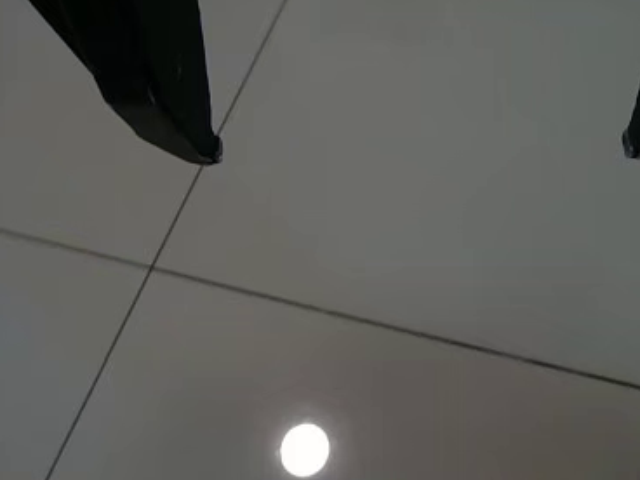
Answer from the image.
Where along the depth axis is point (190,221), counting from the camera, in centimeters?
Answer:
Around 77.1 centimeters.
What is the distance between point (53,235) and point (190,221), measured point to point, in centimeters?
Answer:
About 17.4 centimeters apart.
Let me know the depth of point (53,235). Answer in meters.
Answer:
About 0.817 meters from the camera.
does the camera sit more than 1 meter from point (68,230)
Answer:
No.
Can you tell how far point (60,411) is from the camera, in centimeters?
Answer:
I'd estimate 69.9 centimeters.
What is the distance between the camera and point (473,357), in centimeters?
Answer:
About 60.4 centimeters from the camera.
